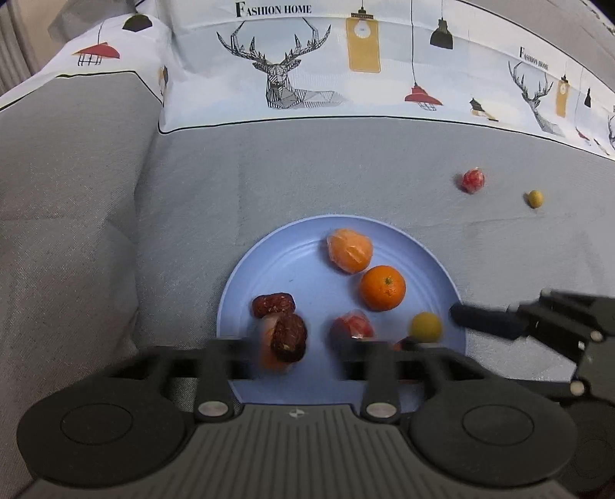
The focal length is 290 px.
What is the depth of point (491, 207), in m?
0.30
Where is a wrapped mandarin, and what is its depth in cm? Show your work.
Location: (349, 249)
Edges: (326, 239), (370, 261)
Size in the image = sqrt((370 - 326)^2 + (261 - 239)^2) = 49 px
Actual size ≈ 4.0 cm
Depth = focal length * actual size / size in the image = 290 * 4.0 / 49 = 23.7 cm
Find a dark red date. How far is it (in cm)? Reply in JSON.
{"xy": [273, 305], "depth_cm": 20.8}
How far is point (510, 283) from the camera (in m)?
0.24
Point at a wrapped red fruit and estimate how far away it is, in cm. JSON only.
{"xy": [352, 326], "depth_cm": 19.7}
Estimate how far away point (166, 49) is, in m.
0.33
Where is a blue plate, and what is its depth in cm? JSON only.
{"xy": [434, 260], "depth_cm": 22.9}
